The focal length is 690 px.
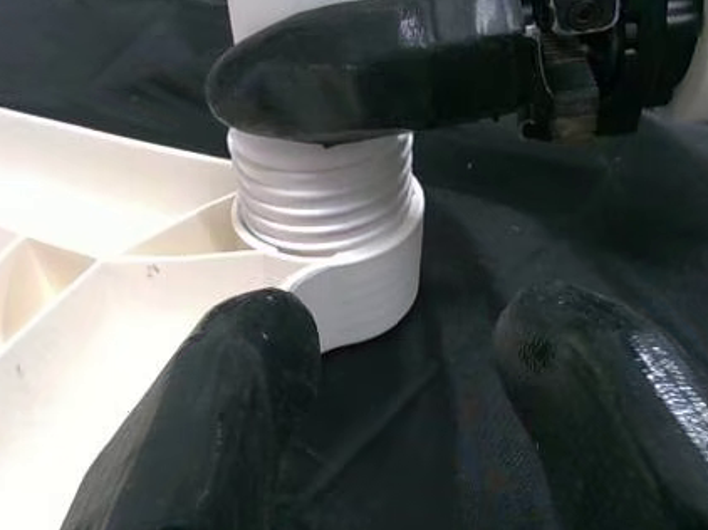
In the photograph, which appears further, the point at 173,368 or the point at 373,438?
the point at 373,438

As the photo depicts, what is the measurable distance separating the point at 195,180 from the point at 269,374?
12.6cm

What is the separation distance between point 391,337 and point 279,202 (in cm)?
6.2

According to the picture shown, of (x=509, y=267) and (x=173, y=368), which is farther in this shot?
(x=509, y=267)

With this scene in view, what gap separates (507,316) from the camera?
0.322ft

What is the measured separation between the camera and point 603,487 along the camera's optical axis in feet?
0.22

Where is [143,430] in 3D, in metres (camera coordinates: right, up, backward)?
(-0.020, -0.016, -0.066)

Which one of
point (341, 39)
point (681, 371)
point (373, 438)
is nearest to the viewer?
point (681, 371)

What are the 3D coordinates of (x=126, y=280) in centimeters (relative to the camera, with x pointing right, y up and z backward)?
(-5.6, -0.4, -16.8)

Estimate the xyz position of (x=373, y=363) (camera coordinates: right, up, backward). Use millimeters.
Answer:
(5, -28, -195)

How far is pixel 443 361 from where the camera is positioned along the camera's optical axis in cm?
19.4

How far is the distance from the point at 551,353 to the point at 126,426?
0.05 metres

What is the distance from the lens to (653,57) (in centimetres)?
13.5

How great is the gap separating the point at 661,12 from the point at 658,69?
0.01 m

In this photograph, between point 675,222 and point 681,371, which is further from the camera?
point 675,222

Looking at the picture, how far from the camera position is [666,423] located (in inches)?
2.46

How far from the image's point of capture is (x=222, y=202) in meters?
0.18

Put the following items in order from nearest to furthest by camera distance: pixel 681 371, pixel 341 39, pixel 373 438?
pixel 681 371 → pixel 341 39 → pixel 373 438

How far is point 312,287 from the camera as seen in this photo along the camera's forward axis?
0.17 m

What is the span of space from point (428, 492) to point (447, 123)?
0.09 meters

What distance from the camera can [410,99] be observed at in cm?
13.2

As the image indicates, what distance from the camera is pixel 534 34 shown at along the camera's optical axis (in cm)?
12.9

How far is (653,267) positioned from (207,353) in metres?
0.18
